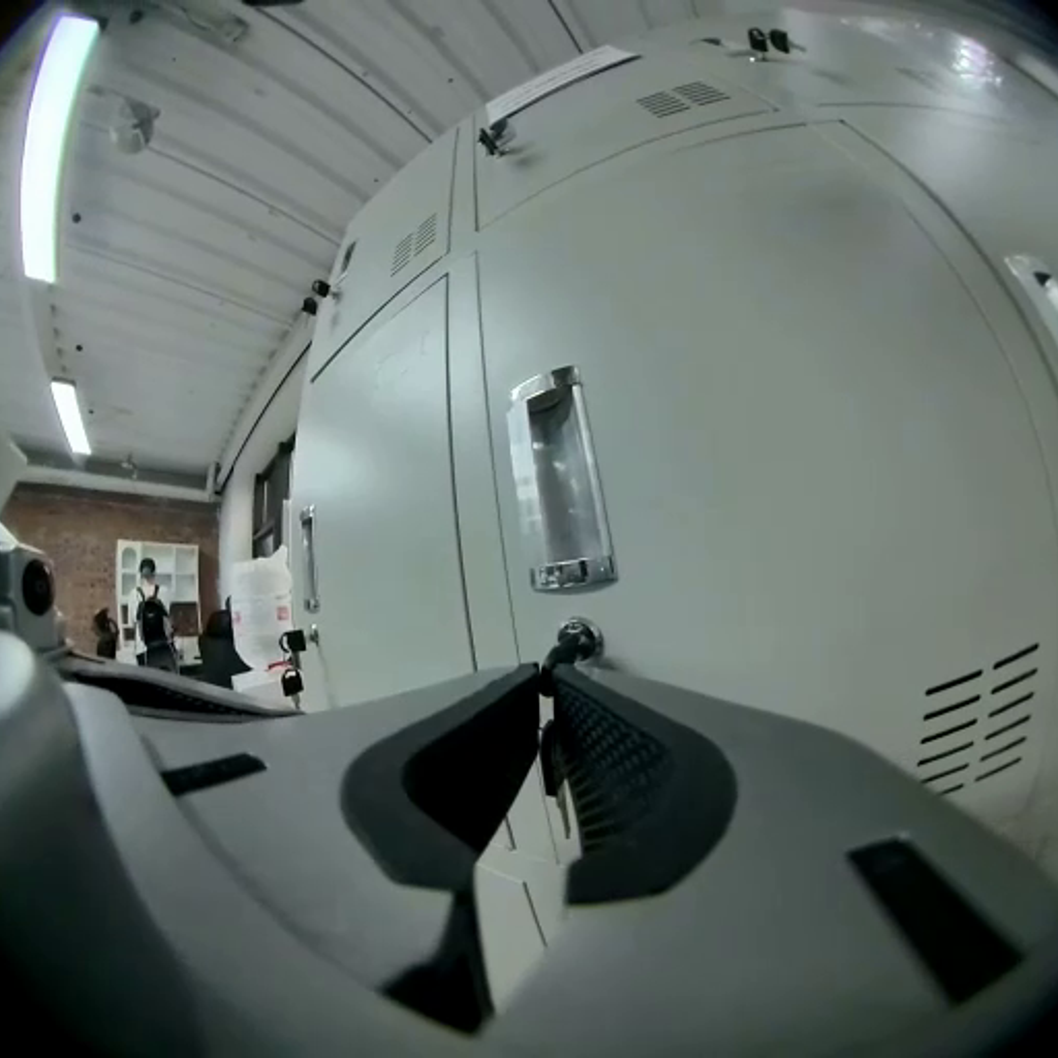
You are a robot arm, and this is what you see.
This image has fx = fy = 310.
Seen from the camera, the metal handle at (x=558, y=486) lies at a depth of 15 cm.
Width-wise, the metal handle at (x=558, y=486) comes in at 4 cm.
